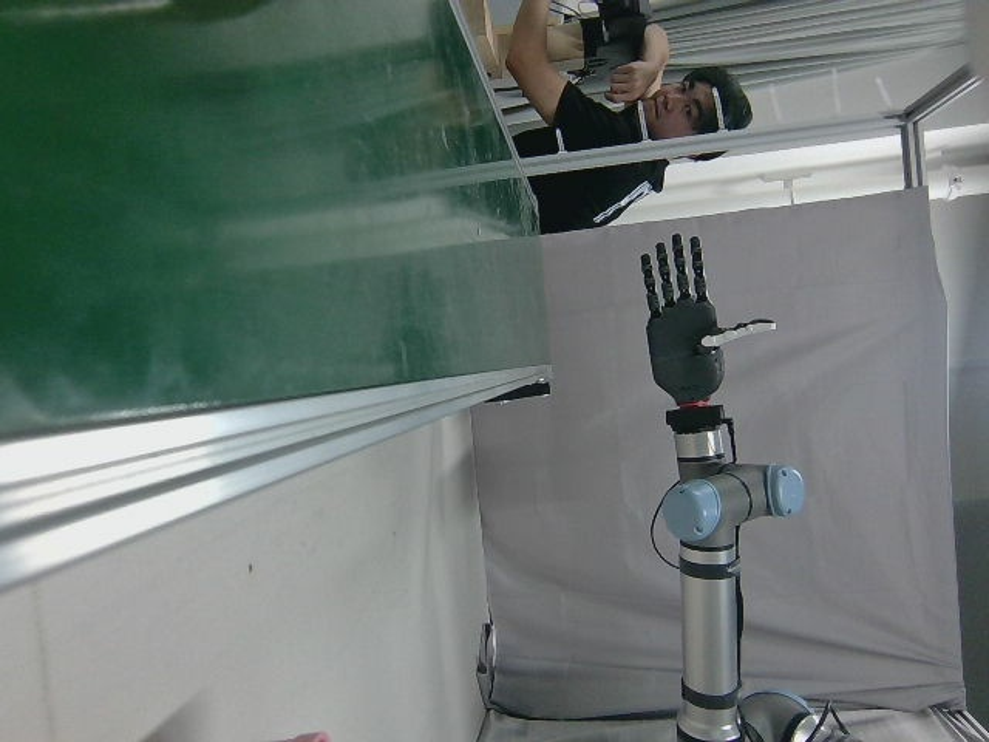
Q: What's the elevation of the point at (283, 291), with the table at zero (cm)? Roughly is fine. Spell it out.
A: Zero centimetres.
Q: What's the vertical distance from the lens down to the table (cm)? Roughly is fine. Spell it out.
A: Seven centimetres.
